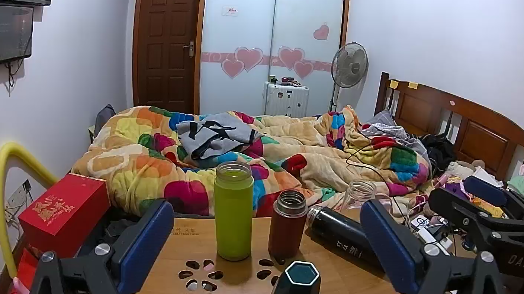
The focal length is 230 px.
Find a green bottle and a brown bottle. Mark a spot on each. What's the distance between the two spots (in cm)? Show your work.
Green bottle: pixel (233, 192), depth ≈ 32.2 cm
Brown bottle: pixel (289, 215), depth ≈ 35.4 cm
Difference in the image plane ≈ 9.7 cm
Depth difference = 35.4 − 32.2 = 3.2 cm
Distance = √(difference in the image plane² + depth difference²) = √(9.7² + 3.2²) = 10.2 cm
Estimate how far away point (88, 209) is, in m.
0.43
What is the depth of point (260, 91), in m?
2.36
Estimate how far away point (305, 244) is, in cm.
42.8
